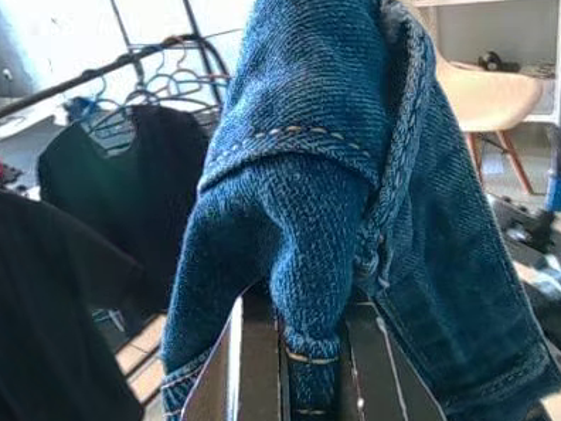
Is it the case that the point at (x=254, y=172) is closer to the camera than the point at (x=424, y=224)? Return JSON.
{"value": true}
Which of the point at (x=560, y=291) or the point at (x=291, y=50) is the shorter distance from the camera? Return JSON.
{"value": "point at (x=291, y=50)"}
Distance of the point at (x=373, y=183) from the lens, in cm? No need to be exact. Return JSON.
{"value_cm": 9}
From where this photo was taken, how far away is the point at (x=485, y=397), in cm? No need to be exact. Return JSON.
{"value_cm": 15}
